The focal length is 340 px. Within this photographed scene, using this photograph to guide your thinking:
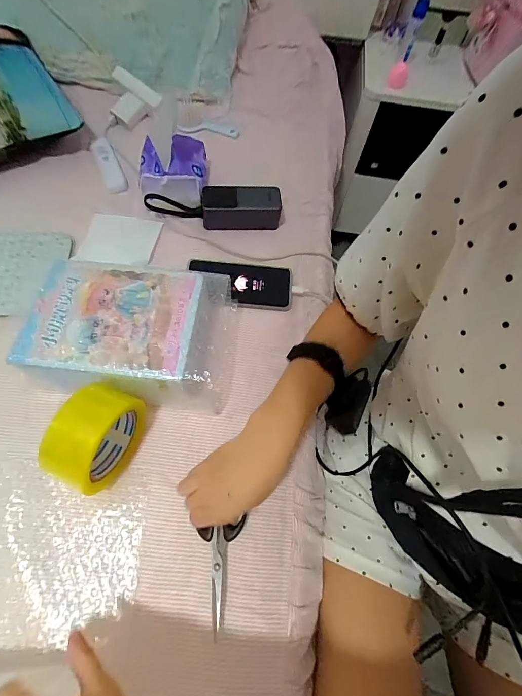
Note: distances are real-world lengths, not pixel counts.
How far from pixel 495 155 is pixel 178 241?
0.451 metres

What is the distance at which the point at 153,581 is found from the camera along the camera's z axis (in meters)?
0.345

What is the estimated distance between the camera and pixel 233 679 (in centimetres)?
32.1

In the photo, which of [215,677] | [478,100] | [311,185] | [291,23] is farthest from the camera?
[291,23]

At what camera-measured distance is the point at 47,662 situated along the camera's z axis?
0.288 meters

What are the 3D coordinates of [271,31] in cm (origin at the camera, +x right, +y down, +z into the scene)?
(2.0, -70.5, 76.8)

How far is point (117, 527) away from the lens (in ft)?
1.186

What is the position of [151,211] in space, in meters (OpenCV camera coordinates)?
(-0.187, -0.230, 0.562)

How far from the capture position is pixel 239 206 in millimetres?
555

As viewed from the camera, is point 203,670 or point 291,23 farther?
point 291,23

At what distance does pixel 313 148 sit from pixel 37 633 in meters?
0.895

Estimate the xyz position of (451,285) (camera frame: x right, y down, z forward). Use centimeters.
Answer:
(12.6, -4.1, 23.4)

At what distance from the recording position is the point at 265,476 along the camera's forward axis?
0.316m

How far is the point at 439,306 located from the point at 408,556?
1.133 ft

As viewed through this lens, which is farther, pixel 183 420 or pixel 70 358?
pixel 183 420

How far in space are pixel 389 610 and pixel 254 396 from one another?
290 mm

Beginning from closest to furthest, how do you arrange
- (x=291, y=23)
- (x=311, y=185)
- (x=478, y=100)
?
(x=478, y=100)
(x=311, y=185)
(x=291, y=23)

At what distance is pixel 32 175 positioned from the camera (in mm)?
597

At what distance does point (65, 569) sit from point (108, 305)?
292mm

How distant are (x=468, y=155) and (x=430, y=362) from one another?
0.143 metres

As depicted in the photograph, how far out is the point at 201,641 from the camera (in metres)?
0.332

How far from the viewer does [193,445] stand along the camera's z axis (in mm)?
413

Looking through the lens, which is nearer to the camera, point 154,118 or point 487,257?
point 487,257
